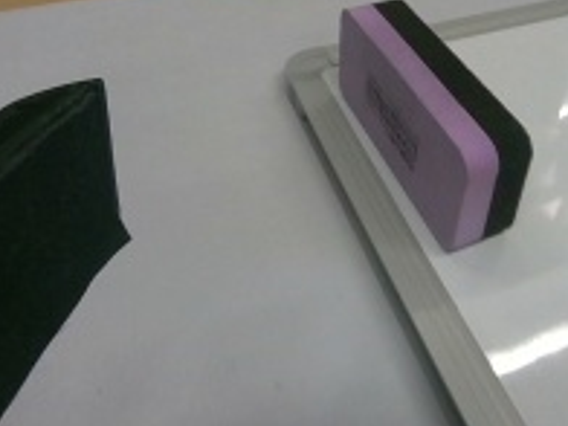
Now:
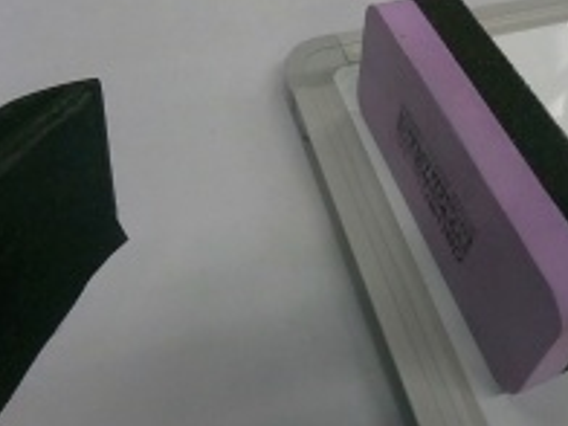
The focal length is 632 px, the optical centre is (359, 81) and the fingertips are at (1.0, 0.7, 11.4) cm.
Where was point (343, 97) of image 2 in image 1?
[329, 87]
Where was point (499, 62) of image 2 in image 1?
[431, 36]
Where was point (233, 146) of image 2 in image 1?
[249, 127]
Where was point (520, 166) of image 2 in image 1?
[442, 91]
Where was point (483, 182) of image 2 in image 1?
[419, 102]
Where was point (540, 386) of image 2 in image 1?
[472, 247]
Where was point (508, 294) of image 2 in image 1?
[439, 172]
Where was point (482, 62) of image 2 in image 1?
[419, 36]
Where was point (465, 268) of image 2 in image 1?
[415, 172]
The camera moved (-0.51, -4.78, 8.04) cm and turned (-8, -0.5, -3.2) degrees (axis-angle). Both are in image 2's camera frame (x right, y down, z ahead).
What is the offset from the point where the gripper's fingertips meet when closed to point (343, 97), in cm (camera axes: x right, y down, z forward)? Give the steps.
Match in image 1: (329, 87)
Lens distortion: small
Without the rotation = (329, 87) rotated by (8, 0.5, 3.2) degrees = (336, -3)
Shift in y = -3 − 97 = -100 px
Pixels from centre = -3 − 81 = -84 px
Depth = (focal length × move down − pixels from centre × move ahead) / shift = (632 × (-4.78) − (-84) × 8.04) / (-100) = (-3020.96 − (-675.36)) / (-100) = -2345.6 / (-100) = 23.5 cm
Right of the camera = (x − centre x) × depth / focal length = (343 − 359) × 23.5 / 632 = -0.6 cm
Down from the camera = (y − centre y) × depth / focal length = (97 − 81) × 23.5 / 632 = 0.6 cm
Offset = (right, down, depth) − fingertips = (-0.6, 0.6, 23.5) − (1.0, 0.7, 11.4) = (-1.6, -0.1, 12.1) cm
Is that point where the fingertips would close? no
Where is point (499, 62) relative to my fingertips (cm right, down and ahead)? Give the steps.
Match in image 1: (431, 36)
Lens distortion: small
Without the rotation = (431, 36) rotated by (8, 0.5, 3.2) degrees = (443, -50)
Shift in y = -50 − 62 = -112 px
Pixels from centre = -50 − 81 = -131 px
Depth = (focal length × move down − pixels from centre × move ahead) / shift = (632 × (-4.78) − (-131) × 8.04) / (-112) = (-3020.96 − (-1053.24)) / (-112) = -1967.72 / (-112) = 17.6 cm
Right of the camera = (x − centre x) × depth / focal length = (499 − 359) × 17.6 / 632 = 3.9 cm
Down from the camera = (y − centre y) × depth / focal length = (62 − 81) × 17.6 / 632 = -0.5 cm
Offset = (right, down, depth) − fingertips = (3.9, -0.5, 17.6) − (1.0, 0.7, 11.4) = (2.9, -1.2, 6.2) cm
Is that point where the fingertips would close? no
